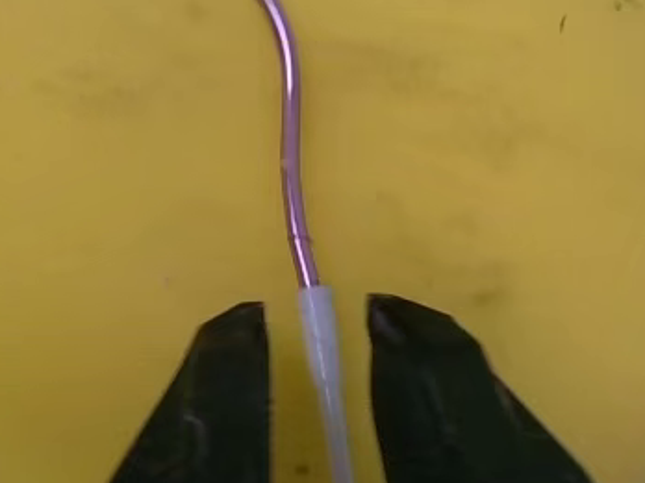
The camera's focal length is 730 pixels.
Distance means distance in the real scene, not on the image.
how far the spot at <34, 350> from the spot at <380, 337> I'd say 2.1 inches.
Depth comparison between the spot at <354, 197> and the spot at <443, 350>: which is farther? I'd go with the spot at <354, 197>.
Estimate the camera's range to the spot at <34, 350>. Estimated at 4.2 inches.
How far into the scene is the spot at <458, 136>, counting from the camera? 5.0 inches.
Estimate depth: the spot at <380, 337>. 3.5 inches from the camera.
What's the distance from my viewpoint to the spot at <227, 54>? 4.9 inches.
